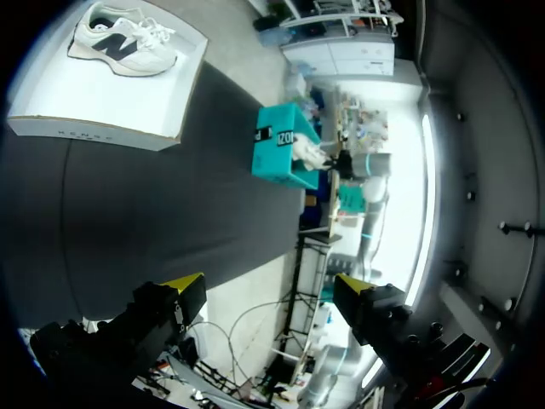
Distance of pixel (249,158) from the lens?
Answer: 0.645m.
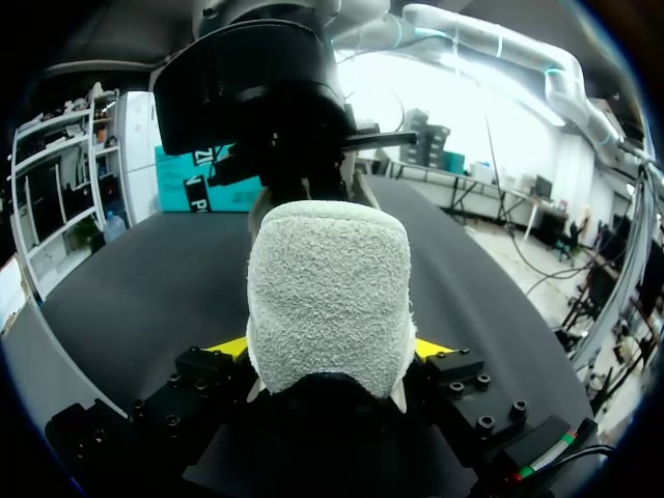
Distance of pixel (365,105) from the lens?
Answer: 2.487m.
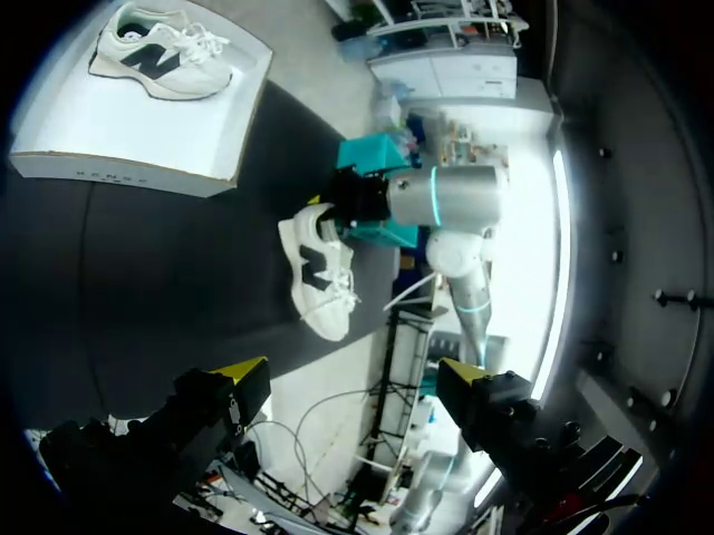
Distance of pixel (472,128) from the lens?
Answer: 2.906m.
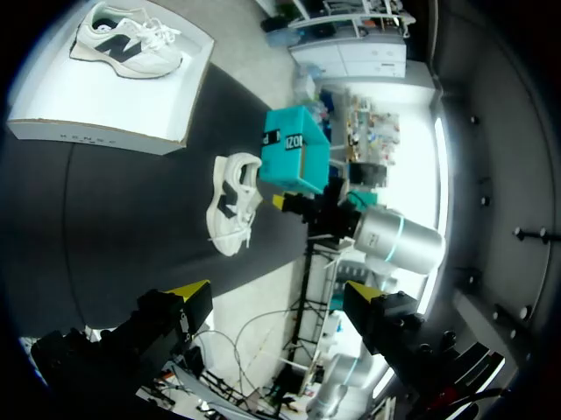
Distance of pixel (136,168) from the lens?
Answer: 0.282m.
